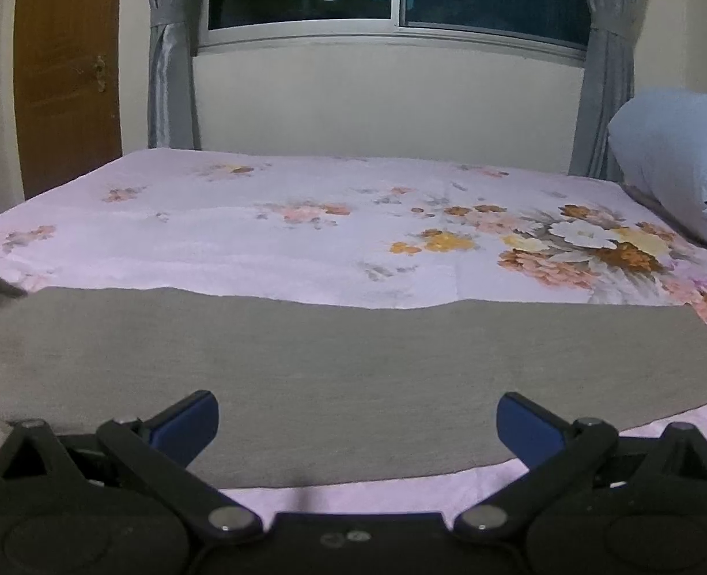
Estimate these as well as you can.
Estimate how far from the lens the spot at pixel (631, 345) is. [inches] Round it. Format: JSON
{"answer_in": 13}

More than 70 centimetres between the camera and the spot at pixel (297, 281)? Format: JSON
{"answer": false}

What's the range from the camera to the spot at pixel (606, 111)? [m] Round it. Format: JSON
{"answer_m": 1.27}

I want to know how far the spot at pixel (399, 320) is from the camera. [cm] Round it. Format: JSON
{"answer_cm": 36}

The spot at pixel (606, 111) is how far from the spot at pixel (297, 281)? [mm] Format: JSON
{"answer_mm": 1433}

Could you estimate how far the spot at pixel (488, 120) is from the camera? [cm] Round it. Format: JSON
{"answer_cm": 148}

